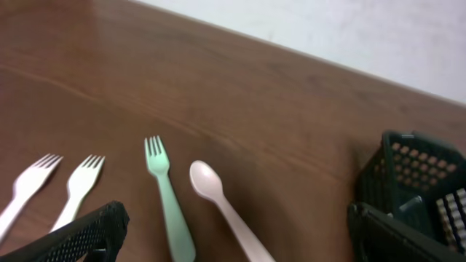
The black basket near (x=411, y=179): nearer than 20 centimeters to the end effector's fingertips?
Nope.
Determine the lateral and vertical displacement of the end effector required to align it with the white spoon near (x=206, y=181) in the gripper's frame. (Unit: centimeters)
3.5 centimeters to the left and 11.3 centimeters down.
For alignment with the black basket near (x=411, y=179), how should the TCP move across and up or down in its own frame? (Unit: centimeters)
24.9 centimeters to the right and 13.3 centimeters down.
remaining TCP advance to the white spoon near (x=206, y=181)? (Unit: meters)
Around 0.166 meters.
